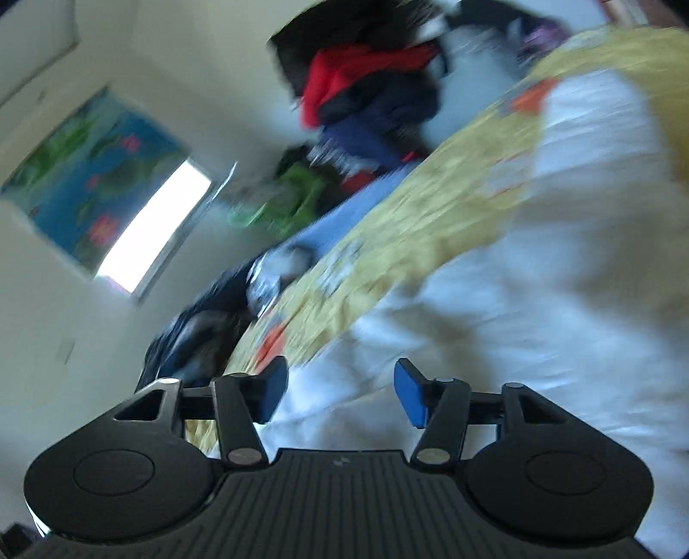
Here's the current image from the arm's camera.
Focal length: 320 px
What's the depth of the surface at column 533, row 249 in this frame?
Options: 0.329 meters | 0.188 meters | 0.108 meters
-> 0.188 meters
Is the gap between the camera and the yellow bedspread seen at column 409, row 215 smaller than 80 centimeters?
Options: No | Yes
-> Yes
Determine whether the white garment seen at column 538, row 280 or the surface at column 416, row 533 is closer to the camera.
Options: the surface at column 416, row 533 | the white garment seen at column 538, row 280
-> the surface at column 416, row 533
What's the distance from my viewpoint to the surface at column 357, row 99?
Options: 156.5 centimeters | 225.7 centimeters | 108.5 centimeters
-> 108.5 centimeters
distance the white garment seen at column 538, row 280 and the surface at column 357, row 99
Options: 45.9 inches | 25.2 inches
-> 45.9 inches
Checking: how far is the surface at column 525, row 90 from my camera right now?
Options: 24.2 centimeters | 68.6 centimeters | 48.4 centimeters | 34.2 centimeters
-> 34.2 centimeters
